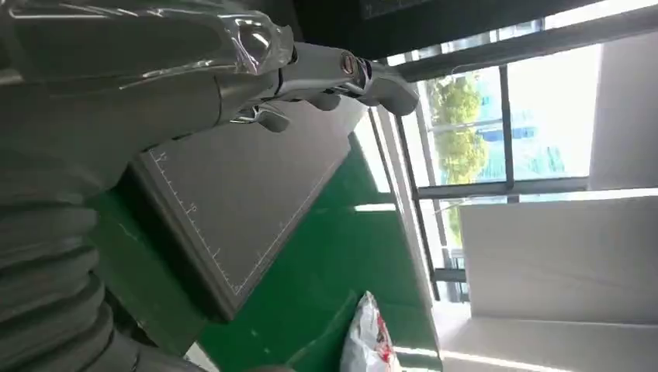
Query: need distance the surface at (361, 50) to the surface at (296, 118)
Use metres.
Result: About 0.124 m.
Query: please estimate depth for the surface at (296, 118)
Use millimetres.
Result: About 448 mm.
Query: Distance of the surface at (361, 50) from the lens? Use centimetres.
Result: About 44.0 cm.
